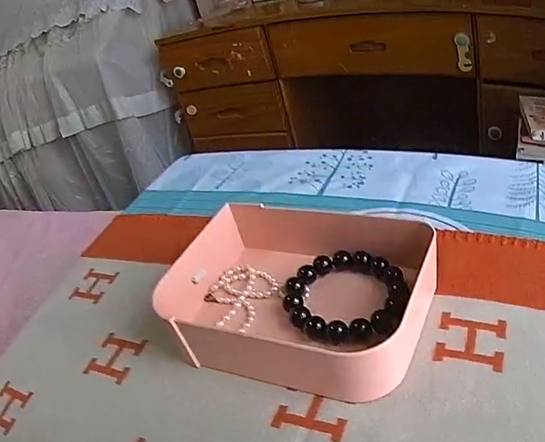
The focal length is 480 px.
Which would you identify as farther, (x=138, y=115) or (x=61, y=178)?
(x=61, y=178)

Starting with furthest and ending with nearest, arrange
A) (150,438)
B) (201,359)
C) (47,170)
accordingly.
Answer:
1. (47,170)
2. (201,359)
3. (150,438)

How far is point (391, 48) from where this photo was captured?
1.04 metres

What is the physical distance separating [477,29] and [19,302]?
1.03 meters

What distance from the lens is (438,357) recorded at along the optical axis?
0.924 ft

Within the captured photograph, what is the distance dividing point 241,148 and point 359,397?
119.1 centimetres

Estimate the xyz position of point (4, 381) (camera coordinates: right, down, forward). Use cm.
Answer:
(-24.9, 13.2, 37.3)

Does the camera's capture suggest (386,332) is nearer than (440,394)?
No

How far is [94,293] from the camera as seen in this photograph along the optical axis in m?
0.44

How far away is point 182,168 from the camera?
627 mm

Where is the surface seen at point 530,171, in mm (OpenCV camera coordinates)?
(259, -65, 440)

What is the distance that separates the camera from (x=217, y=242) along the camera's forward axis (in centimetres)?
39.3

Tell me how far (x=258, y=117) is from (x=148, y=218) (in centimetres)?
84.7

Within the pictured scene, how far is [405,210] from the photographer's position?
42.2 cm

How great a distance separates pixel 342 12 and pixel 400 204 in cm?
77.4

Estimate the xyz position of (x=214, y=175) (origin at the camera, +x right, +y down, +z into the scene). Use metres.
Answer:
(-0.070, -0.057, 0.580)

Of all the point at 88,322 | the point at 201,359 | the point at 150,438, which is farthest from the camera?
the point at 88,322

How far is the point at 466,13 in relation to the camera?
910 millimetres

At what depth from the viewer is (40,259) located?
0.80m

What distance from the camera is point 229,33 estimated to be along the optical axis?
118.8cm

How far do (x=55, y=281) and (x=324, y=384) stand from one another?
23.64 inches

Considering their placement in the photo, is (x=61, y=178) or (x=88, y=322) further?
(x=61, y=178)

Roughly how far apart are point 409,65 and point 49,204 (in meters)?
1.35
